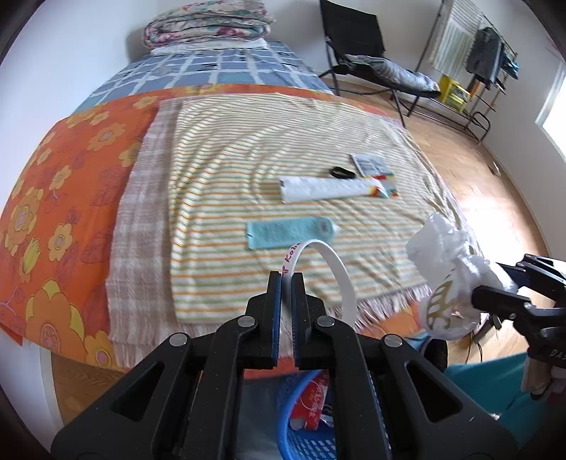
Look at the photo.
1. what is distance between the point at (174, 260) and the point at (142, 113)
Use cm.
41.2 cm
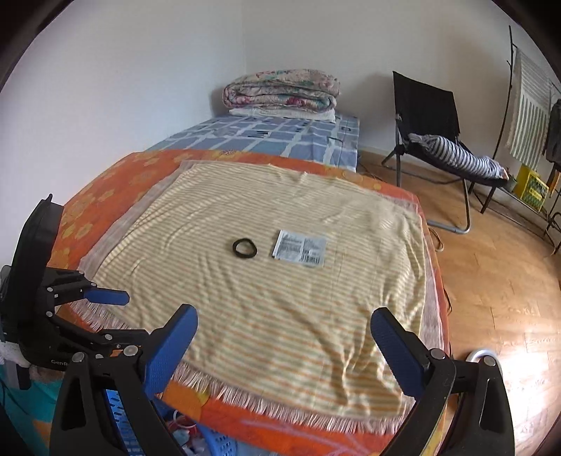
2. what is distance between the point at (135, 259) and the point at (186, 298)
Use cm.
13.9 cm
